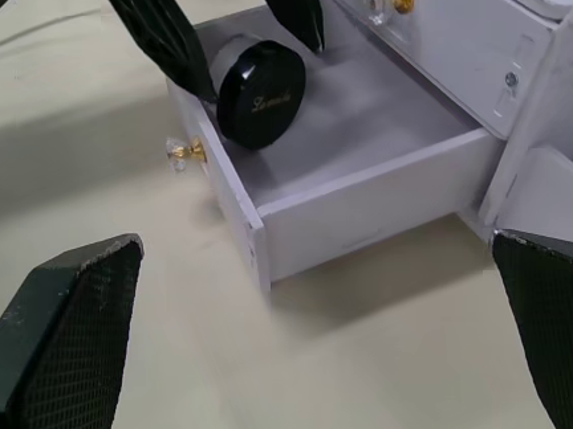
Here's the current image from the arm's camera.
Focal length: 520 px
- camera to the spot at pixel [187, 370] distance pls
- 22.3 cm.
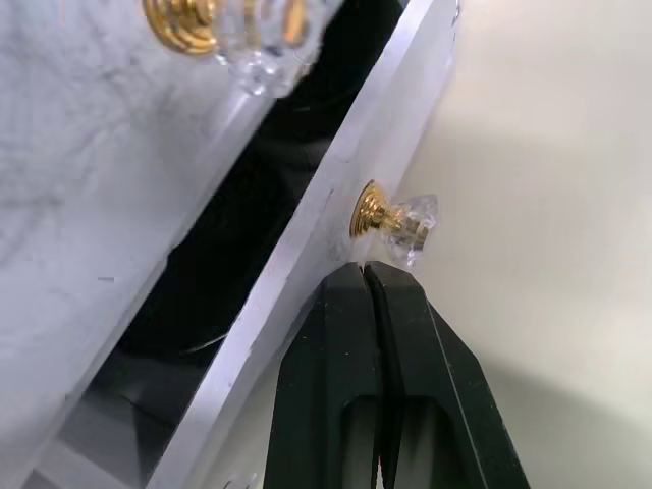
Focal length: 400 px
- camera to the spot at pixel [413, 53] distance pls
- 9.2 cm.
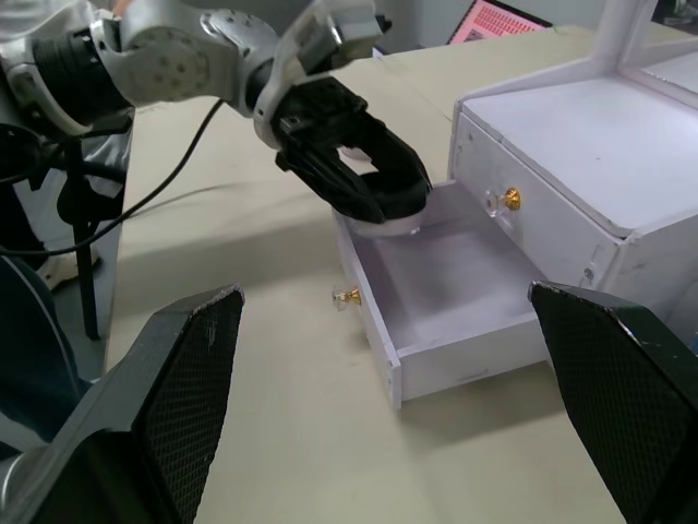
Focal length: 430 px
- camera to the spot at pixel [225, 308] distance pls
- 9.1 cm.
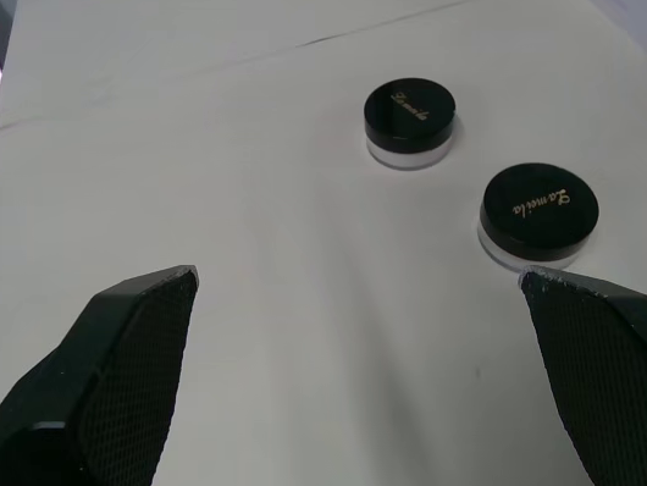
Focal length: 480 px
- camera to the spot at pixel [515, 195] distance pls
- 23.9 cm.
